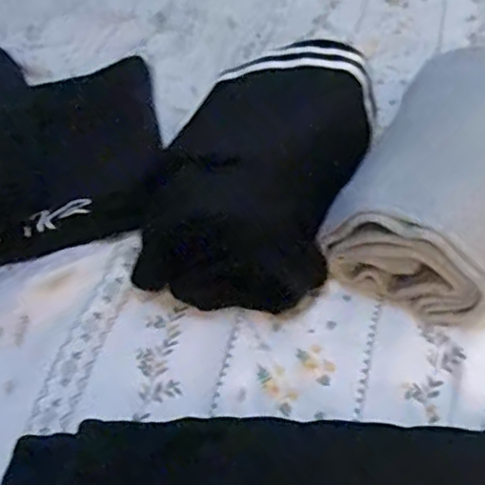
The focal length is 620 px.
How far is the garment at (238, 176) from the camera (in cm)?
51.3
